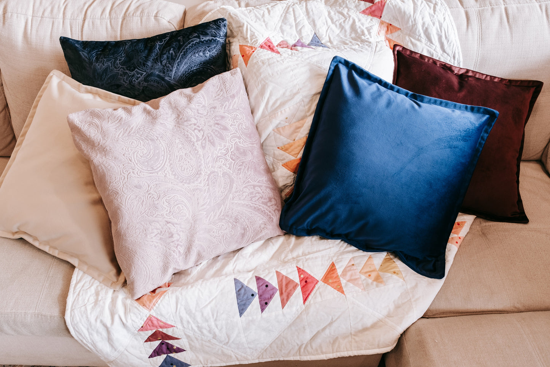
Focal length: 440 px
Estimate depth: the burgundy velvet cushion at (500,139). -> I'd estimate 118.3 cm.
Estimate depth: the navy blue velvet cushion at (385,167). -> I'd estimate 103.1 cm.
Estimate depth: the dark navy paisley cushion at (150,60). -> I'd estimate 116.4 cm.
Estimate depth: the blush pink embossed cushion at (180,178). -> I'd estimate 101.2 cm.
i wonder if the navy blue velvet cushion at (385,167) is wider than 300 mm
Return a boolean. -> True
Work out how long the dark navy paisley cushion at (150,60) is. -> Looks like 41.4 cm.
